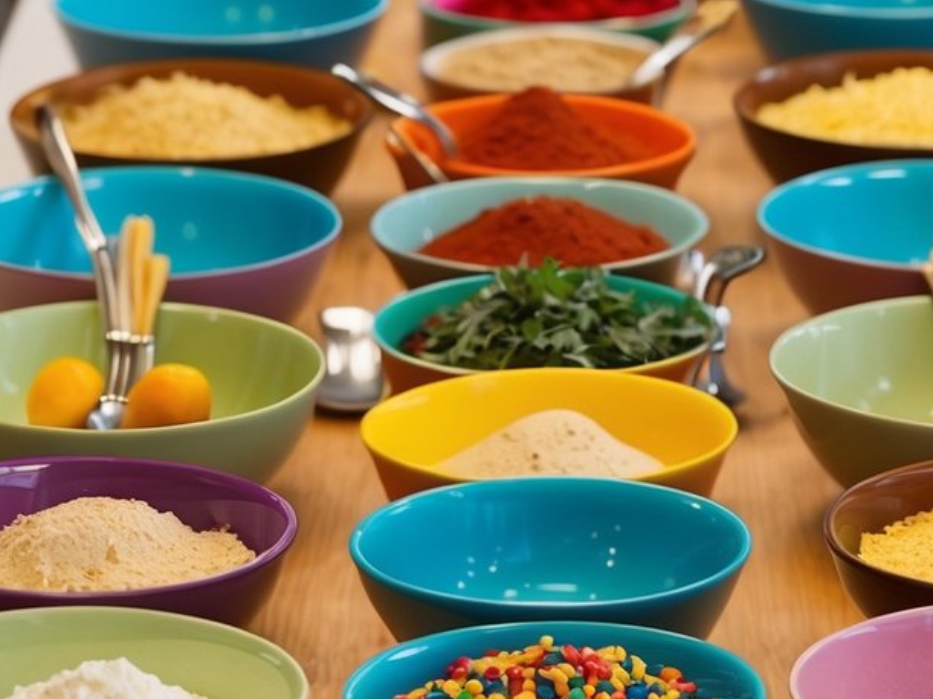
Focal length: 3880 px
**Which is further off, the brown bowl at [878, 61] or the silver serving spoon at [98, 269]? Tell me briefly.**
Probably the brown bowl.

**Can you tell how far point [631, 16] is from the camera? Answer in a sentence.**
It's roughly 262 cm from the lens.

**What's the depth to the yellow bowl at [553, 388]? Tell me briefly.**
Maybe 202 cm.

